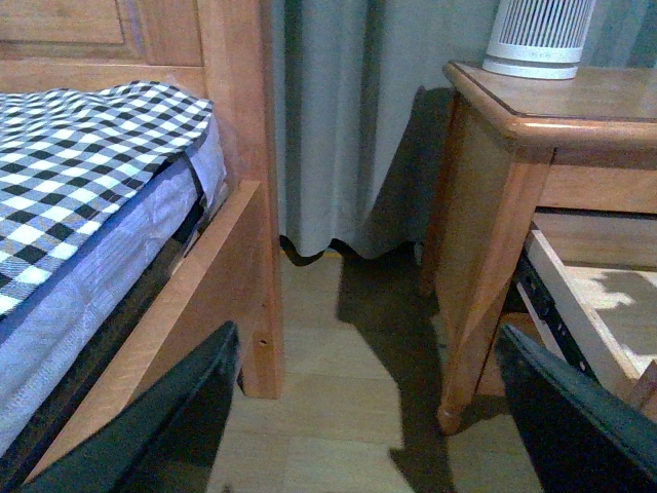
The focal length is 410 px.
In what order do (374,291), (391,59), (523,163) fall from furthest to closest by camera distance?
(374,291)
(391,59)
(523,163)

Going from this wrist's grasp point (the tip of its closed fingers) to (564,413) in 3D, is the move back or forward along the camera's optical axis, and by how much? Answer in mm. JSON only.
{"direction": "back", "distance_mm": 25}

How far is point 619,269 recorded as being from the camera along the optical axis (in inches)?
17.92

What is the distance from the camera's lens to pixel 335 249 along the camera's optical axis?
112.4 cm

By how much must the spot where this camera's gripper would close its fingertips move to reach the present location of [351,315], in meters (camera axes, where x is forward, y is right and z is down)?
(0.776, 0.041, 0.114)

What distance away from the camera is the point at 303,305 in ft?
2.97

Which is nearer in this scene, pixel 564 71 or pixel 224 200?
pixel 224 200

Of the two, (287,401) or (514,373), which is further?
(287,401)

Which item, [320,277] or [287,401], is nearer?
[287,401]

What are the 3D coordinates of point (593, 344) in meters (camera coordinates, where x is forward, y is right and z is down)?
(0.302, 0.198, 0.069)

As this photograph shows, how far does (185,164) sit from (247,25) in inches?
6.24

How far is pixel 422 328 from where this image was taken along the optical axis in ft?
2.79

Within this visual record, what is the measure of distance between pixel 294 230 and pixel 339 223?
117 millimetres

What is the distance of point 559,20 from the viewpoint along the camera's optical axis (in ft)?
1.78

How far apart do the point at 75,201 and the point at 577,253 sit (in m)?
0.47

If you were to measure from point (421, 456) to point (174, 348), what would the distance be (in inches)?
18.93

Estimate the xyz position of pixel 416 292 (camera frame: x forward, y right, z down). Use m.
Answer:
(0.960, 0.206, 0.093)

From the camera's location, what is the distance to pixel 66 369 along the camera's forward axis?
20.6 centimetres

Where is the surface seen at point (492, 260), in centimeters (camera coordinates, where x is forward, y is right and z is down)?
(45.4, 18.2, 0.9)

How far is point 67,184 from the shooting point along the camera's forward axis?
236mm

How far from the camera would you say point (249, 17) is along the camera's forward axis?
1.267ft

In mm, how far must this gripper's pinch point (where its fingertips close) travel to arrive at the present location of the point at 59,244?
178

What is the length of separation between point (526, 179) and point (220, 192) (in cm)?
30.5

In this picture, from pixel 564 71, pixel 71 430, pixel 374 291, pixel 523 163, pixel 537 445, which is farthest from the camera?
pixel 374 291

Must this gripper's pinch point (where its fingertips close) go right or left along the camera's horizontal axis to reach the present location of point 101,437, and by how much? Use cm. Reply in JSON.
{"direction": "left", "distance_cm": 4.5}

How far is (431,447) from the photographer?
0.62 m

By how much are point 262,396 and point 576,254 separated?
0.50 meters
